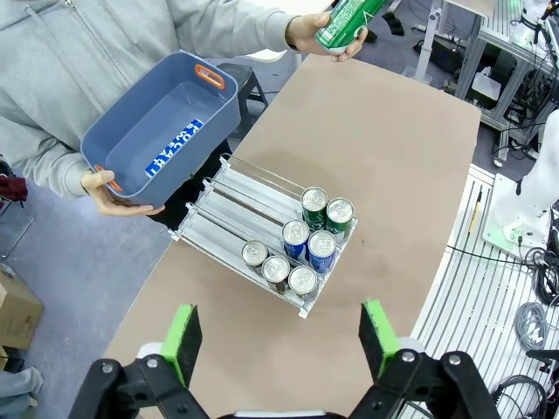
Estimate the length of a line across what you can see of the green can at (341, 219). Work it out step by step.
Physical span ≈ 4.4 cm
Edges: (327, 219), (350, 220)
Apparent span = √((350 − 327)² + (220 − 219)²) = 23 px
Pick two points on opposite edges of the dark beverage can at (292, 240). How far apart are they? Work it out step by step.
Physical span ≈ 4.3 cm
Edges: (283, 240), (307, 240)
Apparent span = 307 − 283 = 24 px
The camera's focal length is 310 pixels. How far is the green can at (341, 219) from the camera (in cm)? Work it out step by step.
Distance from the camera = focal length × physical span ÷ apparent span = 310 × 4.4 ÷ 23 = 59.3 cm
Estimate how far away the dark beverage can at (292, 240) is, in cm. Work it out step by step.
Distance from the camera = focal length × physical span ÷ apparent span = 310 × 4.3 ÷ 24 = 55.5 cm
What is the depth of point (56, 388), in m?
1.394
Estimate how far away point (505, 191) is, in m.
0.820
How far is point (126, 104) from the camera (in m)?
0.559
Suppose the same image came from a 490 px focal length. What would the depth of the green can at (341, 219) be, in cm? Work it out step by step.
Distance from the camera = focal length × physical span ÷ apparent span = 490 × 4.4 ÷ 23 = 93.7 cm
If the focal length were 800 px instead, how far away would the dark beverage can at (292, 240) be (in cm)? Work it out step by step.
Distance from the camera = focal length × physical span ÷ apparent span = 800 × 4.3 ÷ 24 = 143.3 cm
